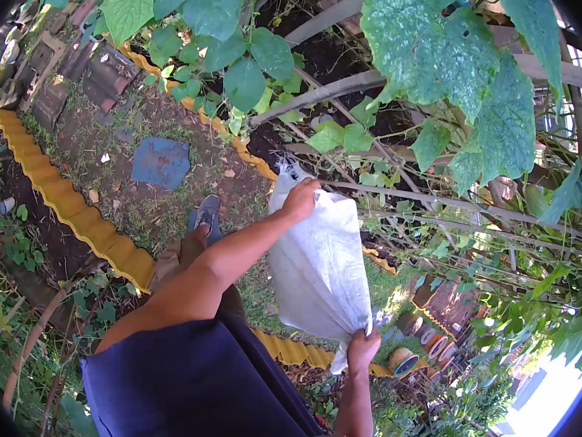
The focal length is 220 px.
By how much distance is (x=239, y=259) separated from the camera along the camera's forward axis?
0.400m

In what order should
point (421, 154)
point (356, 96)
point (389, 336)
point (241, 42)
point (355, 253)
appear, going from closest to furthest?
1. point (241, 42)
2. point (421, 154)
3. point (356, 96)
4. point (355, 253)
5. point (389, 336)

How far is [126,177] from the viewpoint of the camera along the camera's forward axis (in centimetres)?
102.8

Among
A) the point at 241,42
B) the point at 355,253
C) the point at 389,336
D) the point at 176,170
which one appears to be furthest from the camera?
the point at 389,336

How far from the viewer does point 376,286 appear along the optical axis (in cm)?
190.9

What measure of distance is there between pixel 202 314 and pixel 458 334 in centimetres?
445.7

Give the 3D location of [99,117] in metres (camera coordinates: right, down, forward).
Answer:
(-1.119, -0.587, 0.840)

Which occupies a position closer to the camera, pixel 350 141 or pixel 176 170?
pixel 350 141

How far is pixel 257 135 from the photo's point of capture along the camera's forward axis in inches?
40.35

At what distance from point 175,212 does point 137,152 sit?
0.430 m

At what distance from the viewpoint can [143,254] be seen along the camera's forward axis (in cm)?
113.0

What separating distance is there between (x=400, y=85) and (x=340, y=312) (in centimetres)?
50.4

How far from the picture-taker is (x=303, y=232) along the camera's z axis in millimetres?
605

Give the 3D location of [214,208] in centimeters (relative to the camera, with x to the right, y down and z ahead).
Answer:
(-44.3, -5.9, 124.7)

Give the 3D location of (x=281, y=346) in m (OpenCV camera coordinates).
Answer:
(-0.071, 1.029, 1.584)

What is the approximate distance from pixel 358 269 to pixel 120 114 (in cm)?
139.1

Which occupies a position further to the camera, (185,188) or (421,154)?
(185,188)

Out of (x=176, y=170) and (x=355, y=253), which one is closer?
(x=355, y=253)

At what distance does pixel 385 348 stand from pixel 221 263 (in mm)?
2778

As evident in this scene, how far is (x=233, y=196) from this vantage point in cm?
131.2

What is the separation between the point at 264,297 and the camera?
1.529 meters

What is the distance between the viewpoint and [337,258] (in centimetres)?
54.2

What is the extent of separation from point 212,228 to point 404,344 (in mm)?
2913
